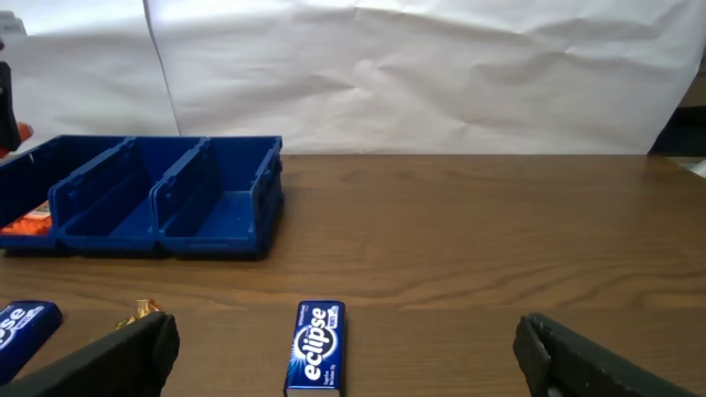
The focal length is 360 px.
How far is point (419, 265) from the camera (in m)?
0.374
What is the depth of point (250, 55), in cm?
53.2
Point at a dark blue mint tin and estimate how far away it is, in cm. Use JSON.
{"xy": [30, 318], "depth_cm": 28.3}
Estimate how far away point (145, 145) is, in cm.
46.9
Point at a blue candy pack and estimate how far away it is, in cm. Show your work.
Position in the image: (314, 371)
Endpoints: (292, 348), (343, 350)
Size in the image = sqrt((343 - 292)^2 + (350 - 348)^2) = 51 px
Physical size ≈ 3.7 cm
Distance from the camera = focal length * physical size / size in the image = 360 * 3.7 / 51 = 26.1 cm
